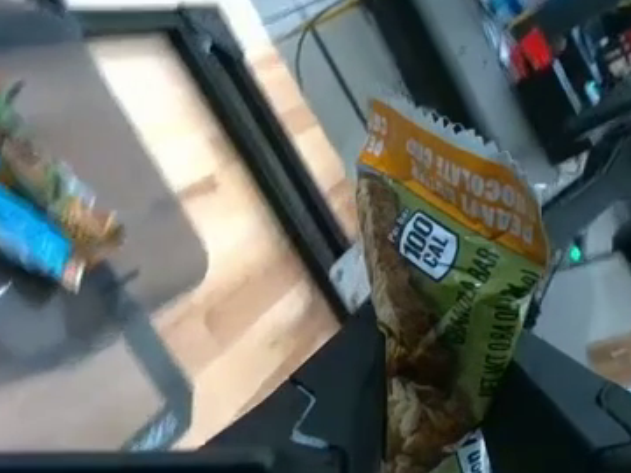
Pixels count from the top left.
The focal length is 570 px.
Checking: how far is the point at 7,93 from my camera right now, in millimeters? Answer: around 384 mm
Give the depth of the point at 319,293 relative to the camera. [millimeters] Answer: around 586 mm
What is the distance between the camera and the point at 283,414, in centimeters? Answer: around 6.6 cm
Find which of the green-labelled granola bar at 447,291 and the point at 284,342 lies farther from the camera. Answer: the point at 284,342
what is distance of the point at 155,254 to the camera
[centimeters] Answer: around 38.8 cm
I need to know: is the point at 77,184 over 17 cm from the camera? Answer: yes
